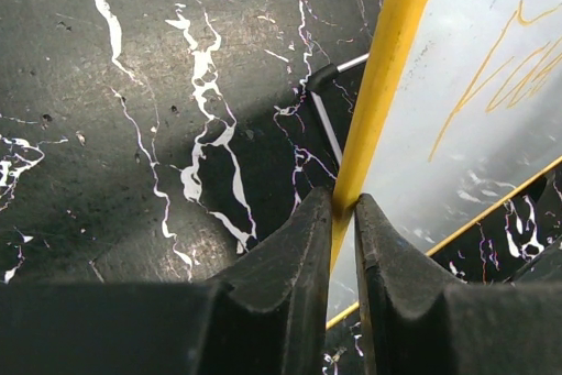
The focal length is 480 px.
**Question:** Compute the lateral displacement of the whiteboard near <498, 83> from the center of the fingertips. Round it.
**Answer:** right 5 centimeters

